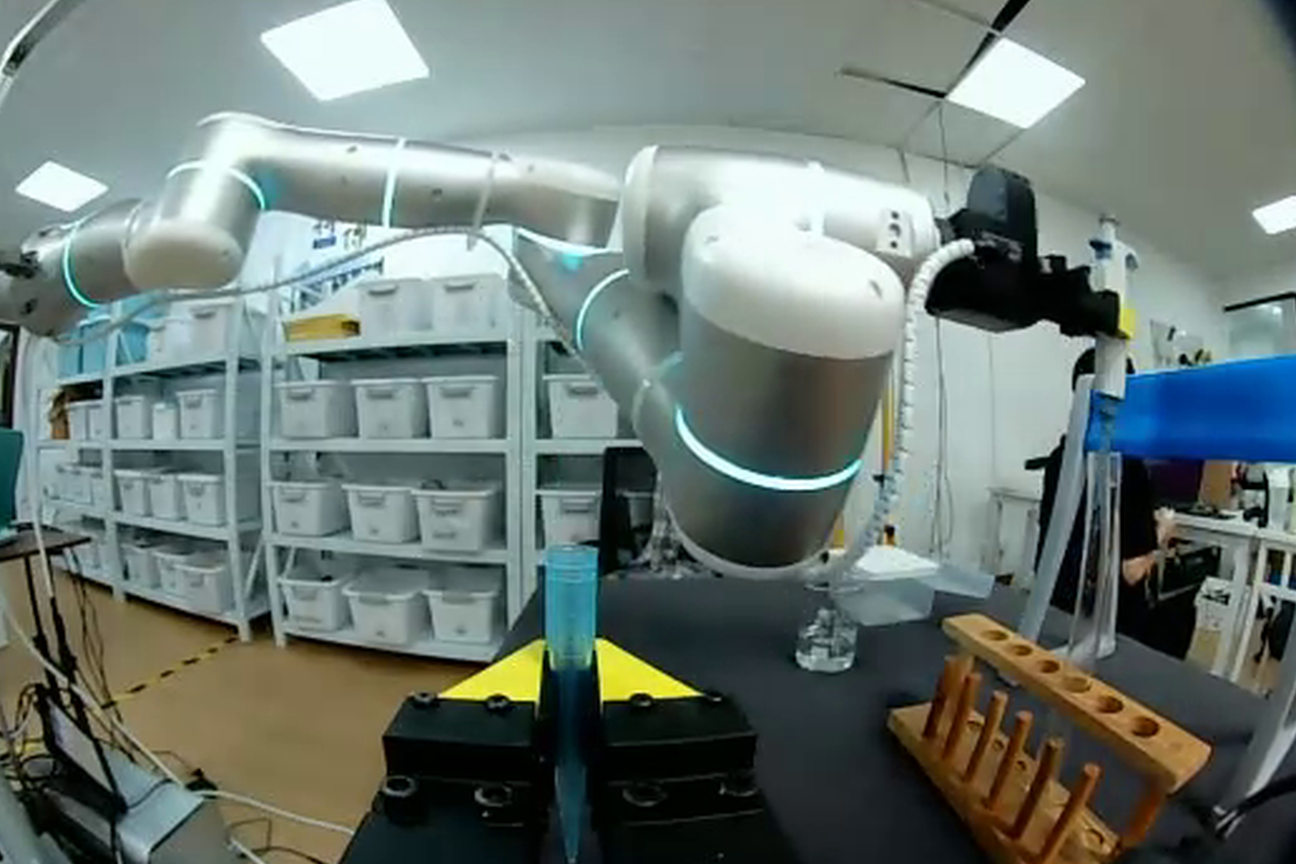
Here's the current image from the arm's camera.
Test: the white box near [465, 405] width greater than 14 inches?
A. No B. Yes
A
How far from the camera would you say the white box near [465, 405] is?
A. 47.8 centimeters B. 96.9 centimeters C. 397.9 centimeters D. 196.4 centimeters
D
